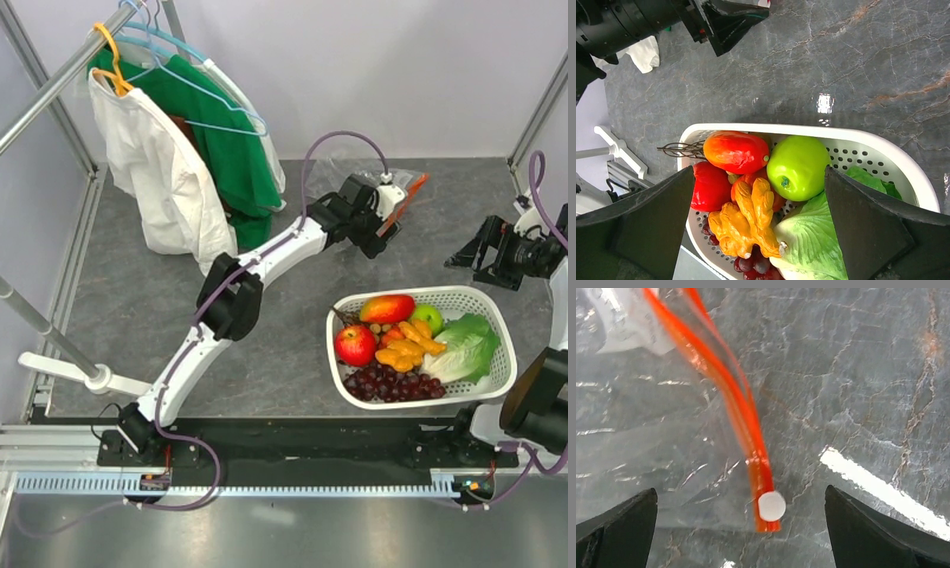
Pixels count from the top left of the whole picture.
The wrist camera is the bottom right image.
Input: What left-right shift would put the TCP in line with the small white slider seen at 770,503? (in inches) Positive means left.
Output: -0.6
Input: Is the bag seen at 590,433 beyond where the jaws end up after a 1 inch advance along their pointing direction?
Output: Yes.
Input: Would the gripper have to move left or right to meet the bag seen at 590,433?
Output: left
